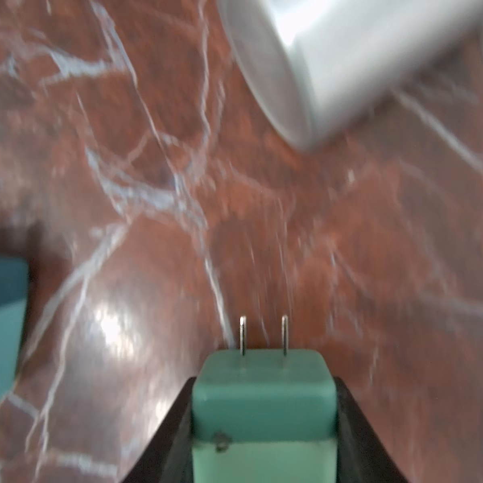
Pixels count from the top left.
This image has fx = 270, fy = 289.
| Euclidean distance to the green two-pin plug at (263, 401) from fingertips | 0.8 inches |
